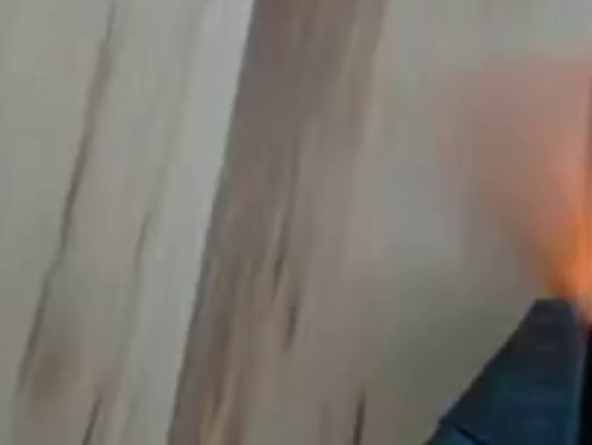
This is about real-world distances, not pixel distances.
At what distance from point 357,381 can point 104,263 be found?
34mm

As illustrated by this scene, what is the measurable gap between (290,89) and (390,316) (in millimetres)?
31

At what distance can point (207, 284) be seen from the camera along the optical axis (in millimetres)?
120

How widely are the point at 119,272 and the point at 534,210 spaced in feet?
0.17

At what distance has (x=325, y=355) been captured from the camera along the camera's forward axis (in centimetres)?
11.6

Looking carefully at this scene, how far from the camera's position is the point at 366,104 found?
0.396ft

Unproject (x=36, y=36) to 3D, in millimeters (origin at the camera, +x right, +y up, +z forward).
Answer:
(-32, 24, 129)

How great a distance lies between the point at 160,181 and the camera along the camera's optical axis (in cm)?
12.3

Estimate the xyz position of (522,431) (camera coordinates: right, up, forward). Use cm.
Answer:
(1.7, -1.6, 7.1)

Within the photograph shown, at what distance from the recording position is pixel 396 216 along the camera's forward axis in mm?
118

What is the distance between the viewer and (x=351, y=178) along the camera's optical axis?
120 millimetres

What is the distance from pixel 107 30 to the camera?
0.420 ft

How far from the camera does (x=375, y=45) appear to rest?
0.400ft

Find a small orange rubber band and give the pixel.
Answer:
(584,213)
